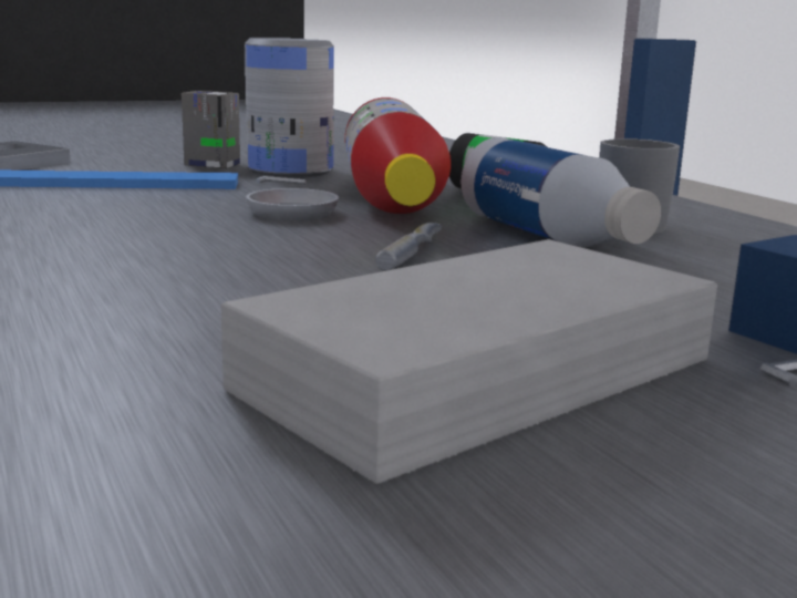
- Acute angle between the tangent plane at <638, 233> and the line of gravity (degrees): 0
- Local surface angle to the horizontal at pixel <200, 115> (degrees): 90
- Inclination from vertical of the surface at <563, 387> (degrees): 0
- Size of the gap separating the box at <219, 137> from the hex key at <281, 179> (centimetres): 6.5
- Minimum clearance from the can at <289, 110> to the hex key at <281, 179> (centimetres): 1.4
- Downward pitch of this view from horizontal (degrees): 17
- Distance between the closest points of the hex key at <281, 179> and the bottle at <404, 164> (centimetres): 3.8
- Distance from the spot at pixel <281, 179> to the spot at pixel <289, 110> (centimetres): 5.7
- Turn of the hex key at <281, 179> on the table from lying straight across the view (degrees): 17
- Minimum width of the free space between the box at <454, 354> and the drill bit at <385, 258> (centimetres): 8.6
